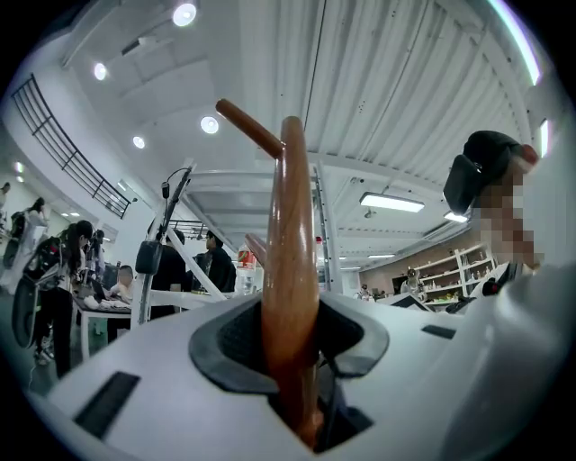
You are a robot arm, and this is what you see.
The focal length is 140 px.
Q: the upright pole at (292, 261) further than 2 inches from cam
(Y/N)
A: Y
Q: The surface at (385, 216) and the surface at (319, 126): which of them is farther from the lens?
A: the surface at (385, 216)
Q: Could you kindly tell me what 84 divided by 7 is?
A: It's 12.
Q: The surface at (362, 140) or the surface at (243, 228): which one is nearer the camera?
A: the surface at (243, 228)
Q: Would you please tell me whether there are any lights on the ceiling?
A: Yes, there are several lights on the ceiling.
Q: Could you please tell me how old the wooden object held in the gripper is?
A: I'm afraid the photo can't tell me how old the wooden object is.
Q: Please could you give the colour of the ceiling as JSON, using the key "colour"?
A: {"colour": "white"}
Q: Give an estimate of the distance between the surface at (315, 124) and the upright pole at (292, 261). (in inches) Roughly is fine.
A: 61 inches
